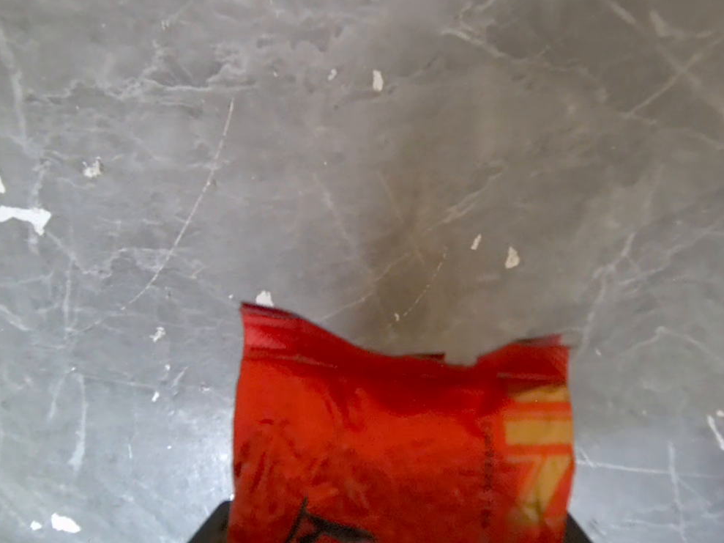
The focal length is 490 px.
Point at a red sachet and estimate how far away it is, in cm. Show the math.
Position in the image: (403, 462)
Edges: (235, 494), (566, 511)
Size in the image = √((566 − 235)² + (511 − 494)²) = 331 px
Physical size ≈ 5.2 cm
Depth = focal length × physical size / size in the image = 490 × 5.2 / 331 = 7.7 cm
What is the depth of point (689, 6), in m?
0.116
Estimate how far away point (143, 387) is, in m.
0.139
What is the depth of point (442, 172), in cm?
12.5
